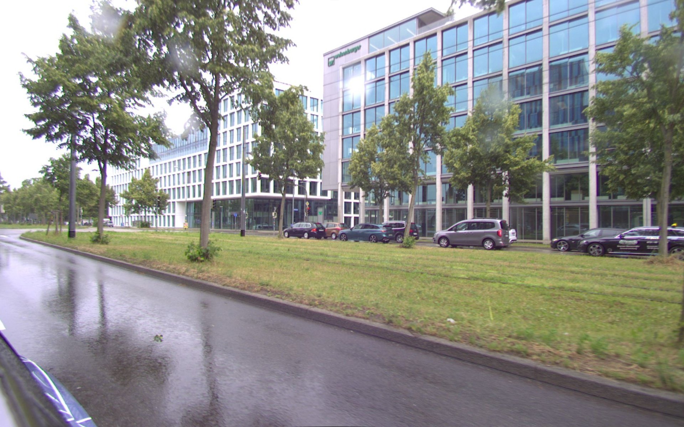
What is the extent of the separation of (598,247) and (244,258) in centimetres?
1633

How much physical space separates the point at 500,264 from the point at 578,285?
3.71m

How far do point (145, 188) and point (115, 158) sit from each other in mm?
56381

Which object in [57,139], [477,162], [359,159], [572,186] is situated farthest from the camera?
[572,186]

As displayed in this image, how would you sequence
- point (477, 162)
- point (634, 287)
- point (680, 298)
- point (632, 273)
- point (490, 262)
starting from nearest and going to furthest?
point (680, 298) → point (634, 287) → point (632, 273) → point (490, 262) → point (477, 162)

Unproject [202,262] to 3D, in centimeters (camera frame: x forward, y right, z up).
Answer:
(983, -371, -134)

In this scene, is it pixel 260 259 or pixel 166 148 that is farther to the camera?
pixel 166 148

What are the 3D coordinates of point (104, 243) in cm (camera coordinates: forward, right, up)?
(1657, -1083, -144)

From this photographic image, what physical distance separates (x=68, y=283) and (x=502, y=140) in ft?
85.2

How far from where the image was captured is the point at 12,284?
7670 mm

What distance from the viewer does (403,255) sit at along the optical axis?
536 inches

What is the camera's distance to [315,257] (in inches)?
489

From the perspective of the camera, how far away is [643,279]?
8.14 meters

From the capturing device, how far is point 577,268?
10.2m

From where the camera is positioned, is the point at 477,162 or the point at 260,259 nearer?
the point at 260,259

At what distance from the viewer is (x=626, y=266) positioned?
11032 millimetres

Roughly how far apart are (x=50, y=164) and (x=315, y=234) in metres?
18.5

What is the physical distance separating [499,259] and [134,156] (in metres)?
17.5

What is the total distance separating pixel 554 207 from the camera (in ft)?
122

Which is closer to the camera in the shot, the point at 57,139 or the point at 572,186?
the point at 57,139

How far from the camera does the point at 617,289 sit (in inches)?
270

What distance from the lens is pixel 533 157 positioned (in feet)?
92.1

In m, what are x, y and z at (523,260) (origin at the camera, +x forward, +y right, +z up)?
(12.73, 6.67, -1.67)
